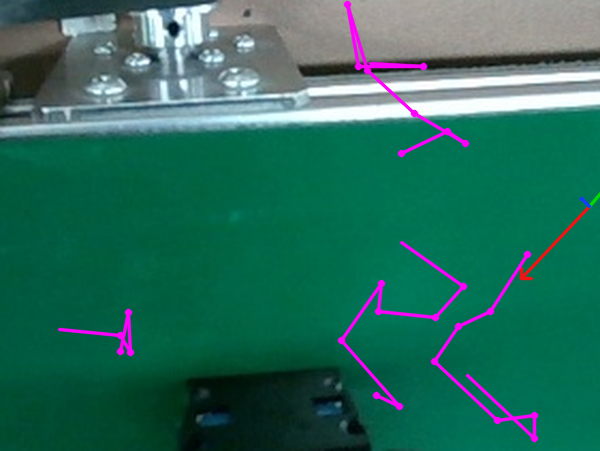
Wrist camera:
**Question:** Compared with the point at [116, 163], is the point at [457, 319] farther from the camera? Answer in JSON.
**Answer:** {"value": true}

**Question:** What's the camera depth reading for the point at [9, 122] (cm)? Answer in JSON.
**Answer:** {"value_cm": 14.3}

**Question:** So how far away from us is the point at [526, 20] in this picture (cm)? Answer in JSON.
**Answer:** {"value_cm": 21.7}

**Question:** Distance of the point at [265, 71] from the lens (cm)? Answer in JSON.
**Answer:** {"value_cm": 16.3}

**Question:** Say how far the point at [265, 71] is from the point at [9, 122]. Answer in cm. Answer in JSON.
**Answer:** {"value_cm": 5.0}

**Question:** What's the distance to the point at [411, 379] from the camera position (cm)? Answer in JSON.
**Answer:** {"value_cm": 17.5}

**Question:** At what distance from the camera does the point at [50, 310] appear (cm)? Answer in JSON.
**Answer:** {"value_cm": 15.7}

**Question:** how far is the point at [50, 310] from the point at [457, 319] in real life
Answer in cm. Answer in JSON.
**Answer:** {"value_cm": 8.1}

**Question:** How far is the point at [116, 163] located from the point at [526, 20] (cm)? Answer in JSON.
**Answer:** {"value_cm": 12.5}

